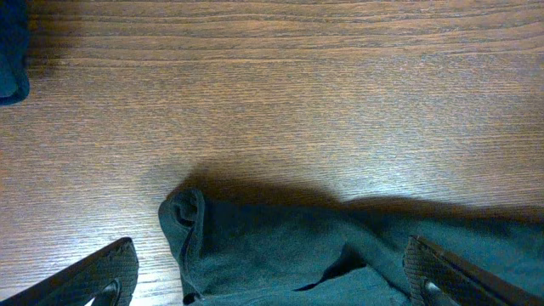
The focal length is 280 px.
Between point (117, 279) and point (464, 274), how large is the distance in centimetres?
9.6

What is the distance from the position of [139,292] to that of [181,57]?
0.17 meters

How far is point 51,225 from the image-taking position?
0.18 metres

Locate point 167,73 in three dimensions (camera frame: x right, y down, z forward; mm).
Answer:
(-63, -48, 163)

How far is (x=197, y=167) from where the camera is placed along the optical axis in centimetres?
17.8

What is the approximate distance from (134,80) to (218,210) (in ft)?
0.31

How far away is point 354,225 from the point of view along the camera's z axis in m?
0.18

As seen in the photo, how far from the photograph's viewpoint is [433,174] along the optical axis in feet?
0.62

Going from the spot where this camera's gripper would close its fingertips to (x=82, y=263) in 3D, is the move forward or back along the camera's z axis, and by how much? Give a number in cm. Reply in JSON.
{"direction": "back", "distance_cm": 2.3}

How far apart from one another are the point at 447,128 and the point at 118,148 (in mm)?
213

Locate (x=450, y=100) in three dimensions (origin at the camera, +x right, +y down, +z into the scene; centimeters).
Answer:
(11.5, -3.4, 17.8)

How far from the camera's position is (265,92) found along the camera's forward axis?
6.67 inches

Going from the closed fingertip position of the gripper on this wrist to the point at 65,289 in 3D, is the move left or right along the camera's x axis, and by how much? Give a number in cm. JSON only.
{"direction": "left", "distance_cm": 4.7}

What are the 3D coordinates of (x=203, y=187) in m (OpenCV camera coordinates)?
(-0.046, 0.022, 0.182)

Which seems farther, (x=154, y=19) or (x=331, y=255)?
(x=331, y=255)

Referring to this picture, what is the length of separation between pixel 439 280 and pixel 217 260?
130 mm

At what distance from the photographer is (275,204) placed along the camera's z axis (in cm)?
18.8

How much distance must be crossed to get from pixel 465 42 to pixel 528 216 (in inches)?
5.48

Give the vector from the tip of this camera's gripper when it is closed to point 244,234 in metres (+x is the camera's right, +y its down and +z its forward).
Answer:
(-0.017, 0.017, 0.079)

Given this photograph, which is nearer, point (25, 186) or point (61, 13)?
point (61, 13)

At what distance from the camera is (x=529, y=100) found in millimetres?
181

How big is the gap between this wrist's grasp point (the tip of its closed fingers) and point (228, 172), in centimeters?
9.2

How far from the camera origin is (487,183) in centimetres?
19.4

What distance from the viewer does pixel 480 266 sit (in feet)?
0.66
